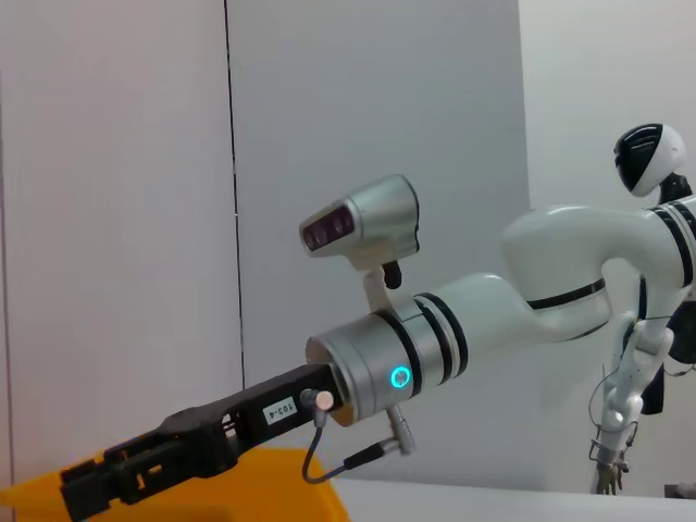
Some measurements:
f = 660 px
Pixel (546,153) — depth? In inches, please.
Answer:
88.4 in.
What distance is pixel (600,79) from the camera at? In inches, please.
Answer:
86.7 in.
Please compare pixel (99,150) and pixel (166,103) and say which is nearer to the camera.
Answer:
Pixel (99,150).
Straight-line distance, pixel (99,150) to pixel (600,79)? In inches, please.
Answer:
76.6 in.
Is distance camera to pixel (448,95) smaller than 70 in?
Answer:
Yes.
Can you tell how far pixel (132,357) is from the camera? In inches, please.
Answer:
27.7 in.
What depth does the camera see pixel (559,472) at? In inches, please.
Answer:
87.4 in.
